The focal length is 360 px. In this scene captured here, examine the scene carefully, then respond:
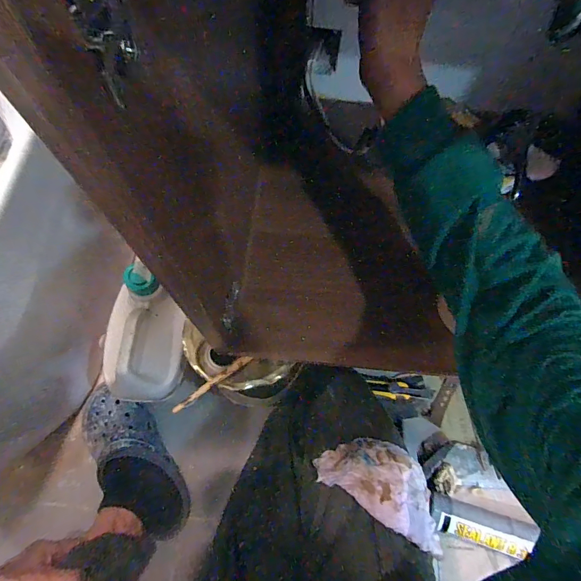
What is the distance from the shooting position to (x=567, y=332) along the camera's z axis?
0.878 ft

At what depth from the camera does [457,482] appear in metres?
0.577

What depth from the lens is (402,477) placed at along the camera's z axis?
17.99 inches

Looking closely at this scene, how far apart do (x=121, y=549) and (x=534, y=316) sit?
51.6 cm

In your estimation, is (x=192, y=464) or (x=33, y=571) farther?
(x=192, y=464)

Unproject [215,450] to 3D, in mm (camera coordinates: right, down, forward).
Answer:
(-125, 266, 601)

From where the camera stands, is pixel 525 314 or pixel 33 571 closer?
pixel 525 314

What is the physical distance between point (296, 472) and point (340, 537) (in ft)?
0.308

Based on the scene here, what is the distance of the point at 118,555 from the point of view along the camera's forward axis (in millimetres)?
431

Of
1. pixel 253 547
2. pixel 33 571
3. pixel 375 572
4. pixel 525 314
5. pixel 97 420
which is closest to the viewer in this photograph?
pixel 525 314

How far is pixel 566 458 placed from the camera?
267mm

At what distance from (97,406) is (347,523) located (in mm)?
410

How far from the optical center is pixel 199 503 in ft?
1.857

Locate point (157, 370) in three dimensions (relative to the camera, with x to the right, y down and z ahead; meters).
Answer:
(-0.171, 0.103, 0.463)

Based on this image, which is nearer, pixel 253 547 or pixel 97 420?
pixel 253 547

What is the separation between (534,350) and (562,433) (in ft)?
0.204

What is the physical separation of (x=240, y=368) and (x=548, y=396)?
308 millimetres

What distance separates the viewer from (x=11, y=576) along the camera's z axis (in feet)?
1.197

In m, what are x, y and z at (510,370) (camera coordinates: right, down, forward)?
(0.180, 0.066, 0.296)

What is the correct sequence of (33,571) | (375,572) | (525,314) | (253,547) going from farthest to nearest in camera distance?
(253,547) → (375,572) → (33,571) → (525,314)

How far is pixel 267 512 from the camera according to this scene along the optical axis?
1.710 feet

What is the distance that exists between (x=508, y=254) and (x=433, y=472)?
0.449 metres

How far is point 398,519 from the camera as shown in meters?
0.437
